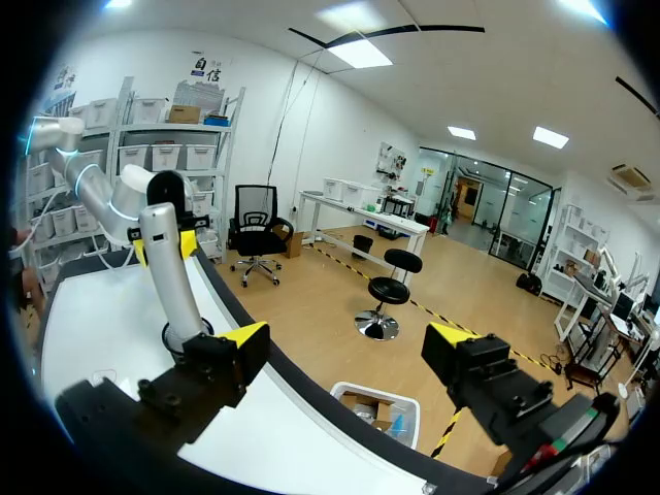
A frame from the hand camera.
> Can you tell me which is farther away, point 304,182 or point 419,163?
Point 419,163 is the more distant one.
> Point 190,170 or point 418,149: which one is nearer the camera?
Closer: point 190,170
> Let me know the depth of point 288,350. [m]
Close to 1.31 metres.
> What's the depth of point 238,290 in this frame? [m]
1.76 metres or so.
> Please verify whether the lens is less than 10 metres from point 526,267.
yes
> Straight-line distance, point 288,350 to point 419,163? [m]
Roughly 5.95 metres.
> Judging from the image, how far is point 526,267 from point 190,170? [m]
Roughly 7.03 metres in a straight line.
